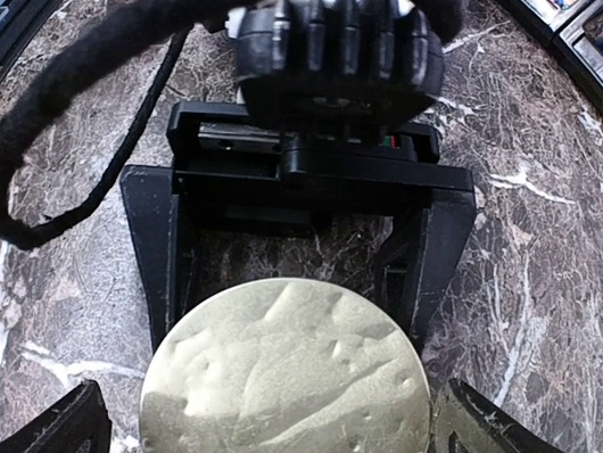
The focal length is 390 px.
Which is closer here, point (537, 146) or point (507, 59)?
point (537, 146)

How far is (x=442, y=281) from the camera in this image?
12.8cm

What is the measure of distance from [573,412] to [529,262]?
9.0 centimetres

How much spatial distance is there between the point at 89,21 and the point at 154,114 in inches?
5.03

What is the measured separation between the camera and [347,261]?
0.611ft

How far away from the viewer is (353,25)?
0.051 meters

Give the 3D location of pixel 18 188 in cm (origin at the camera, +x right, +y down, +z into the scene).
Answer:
(-16.2, -2.1, 18.2)

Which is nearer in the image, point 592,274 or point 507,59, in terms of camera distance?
point 592,274

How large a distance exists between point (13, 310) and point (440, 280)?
19.5 cm

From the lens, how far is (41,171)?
18.8 cm

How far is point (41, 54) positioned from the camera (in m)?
0.226

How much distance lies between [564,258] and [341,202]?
155 mm

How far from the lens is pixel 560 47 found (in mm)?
251

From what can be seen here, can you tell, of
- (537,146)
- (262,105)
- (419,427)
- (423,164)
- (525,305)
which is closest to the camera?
(262,105)

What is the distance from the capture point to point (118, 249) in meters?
0.176

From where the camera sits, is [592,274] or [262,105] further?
[592,274]

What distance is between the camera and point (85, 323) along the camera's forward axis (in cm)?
15.9

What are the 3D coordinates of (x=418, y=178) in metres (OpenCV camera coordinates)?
(0.040, -0.016, 0.128)

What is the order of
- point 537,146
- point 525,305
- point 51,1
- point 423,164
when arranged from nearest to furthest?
point 423,164 < point 525,305 < point 537,146 < point 51,1

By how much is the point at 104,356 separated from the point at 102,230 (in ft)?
0.209

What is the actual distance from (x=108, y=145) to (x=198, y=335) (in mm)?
147

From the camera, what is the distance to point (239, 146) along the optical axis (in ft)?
0.450

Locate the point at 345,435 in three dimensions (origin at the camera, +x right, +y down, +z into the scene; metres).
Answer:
(0.012, 0.056, 0.094)
